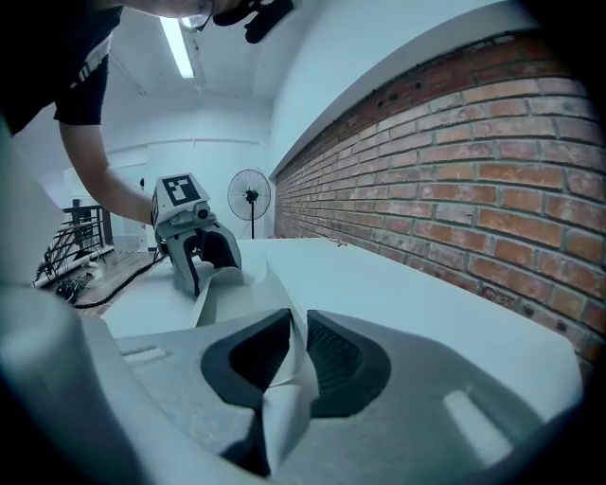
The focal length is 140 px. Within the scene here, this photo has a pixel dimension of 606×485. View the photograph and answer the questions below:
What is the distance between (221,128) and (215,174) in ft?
3.125

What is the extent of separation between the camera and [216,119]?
202.7 cm

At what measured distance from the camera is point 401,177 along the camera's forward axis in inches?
17.83

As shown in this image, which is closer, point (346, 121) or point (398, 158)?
point (398, 158)

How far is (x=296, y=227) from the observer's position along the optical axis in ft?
5.167

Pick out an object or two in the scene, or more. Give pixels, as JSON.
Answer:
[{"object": "brick wall", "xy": [492, 143]}]

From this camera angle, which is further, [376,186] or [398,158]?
[376,186]

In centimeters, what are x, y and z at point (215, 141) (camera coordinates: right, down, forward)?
(-164.9, -188.6, 213.8)

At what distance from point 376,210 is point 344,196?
26.8cm

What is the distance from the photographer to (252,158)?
7.997ft

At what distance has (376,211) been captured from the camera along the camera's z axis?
1.895 feet

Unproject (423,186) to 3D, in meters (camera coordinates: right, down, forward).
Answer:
(0.399, -0.182, 0.371)

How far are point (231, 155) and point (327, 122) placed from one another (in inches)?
88.17

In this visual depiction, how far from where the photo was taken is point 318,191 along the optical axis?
110.0 centimetres

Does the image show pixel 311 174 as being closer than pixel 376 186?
No

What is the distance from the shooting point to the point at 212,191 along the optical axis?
2335mm

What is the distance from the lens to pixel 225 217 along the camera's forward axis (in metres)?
2.502

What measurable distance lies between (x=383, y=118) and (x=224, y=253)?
0.799 m
